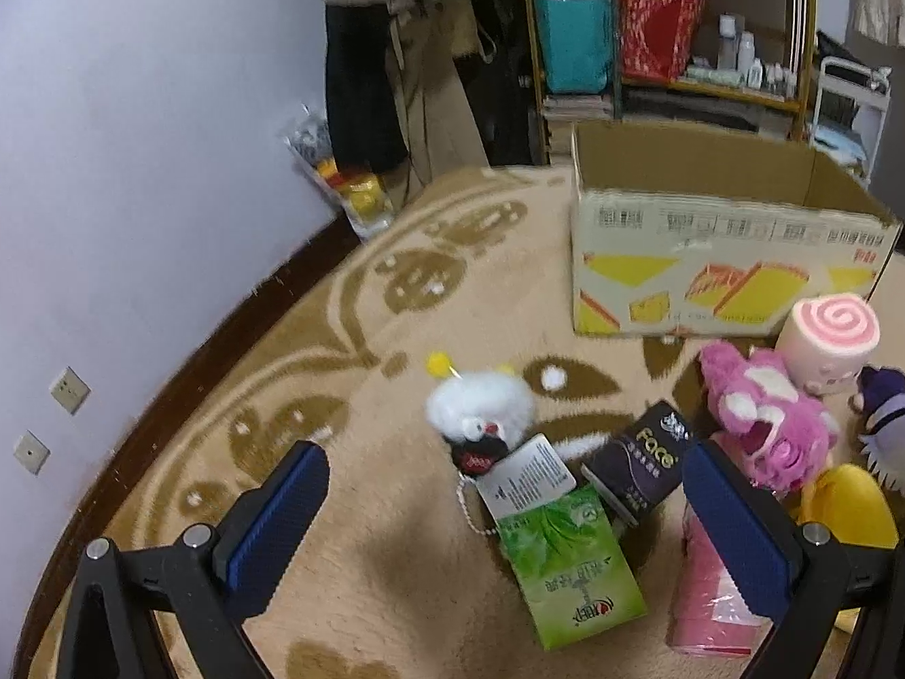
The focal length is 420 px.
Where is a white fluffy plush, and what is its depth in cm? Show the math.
Location: (469, 402)
Edges: (427, 401), (534, 413)
Size in the image = sqrt((534 - 427)^2 + (413 - 401)^2) = 108 px
Physical size: about 6.2 cm
Depth = focal length * physical size / size in the image = 420 * 6.2 / 108 = 24.1 cm
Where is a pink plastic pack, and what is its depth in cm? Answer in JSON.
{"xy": [710, 617], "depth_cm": 14.8}
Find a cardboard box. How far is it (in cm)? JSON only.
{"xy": [699, 228], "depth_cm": 22.3}
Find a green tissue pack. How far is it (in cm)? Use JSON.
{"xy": [571, 568], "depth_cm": 17.2}
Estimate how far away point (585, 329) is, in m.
0.29
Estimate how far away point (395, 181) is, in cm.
105.5
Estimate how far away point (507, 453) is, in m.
0.24
